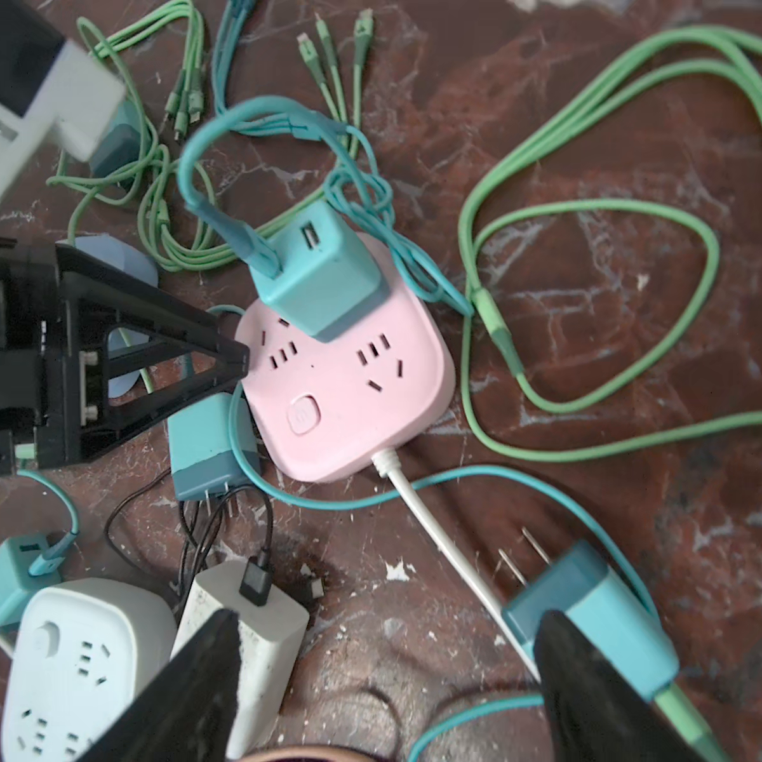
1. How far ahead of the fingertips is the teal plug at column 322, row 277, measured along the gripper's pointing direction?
103 mm
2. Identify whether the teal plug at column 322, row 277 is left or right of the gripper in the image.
left
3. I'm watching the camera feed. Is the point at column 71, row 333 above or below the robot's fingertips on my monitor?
above
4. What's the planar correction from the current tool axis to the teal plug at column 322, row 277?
left: 21 mm, up: 47 mm
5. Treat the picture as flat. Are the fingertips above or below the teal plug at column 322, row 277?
below
